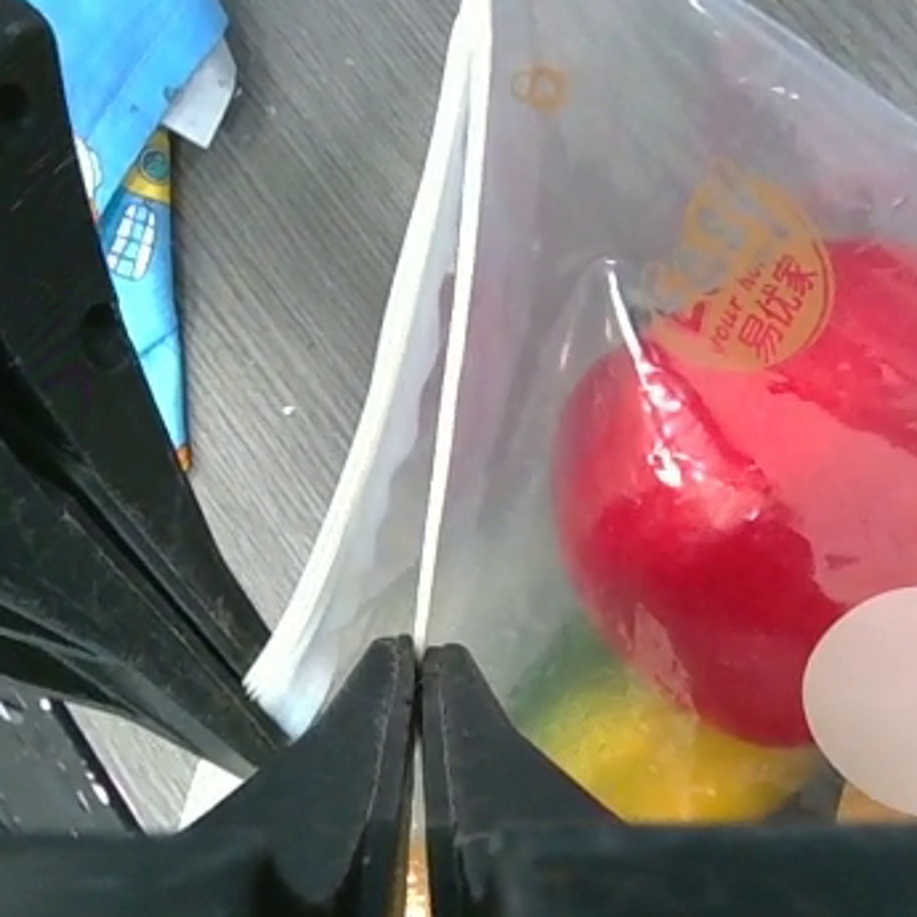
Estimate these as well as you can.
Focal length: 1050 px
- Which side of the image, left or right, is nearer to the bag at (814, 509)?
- right
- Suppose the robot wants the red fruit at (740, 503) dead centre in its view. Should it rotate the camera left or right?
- right
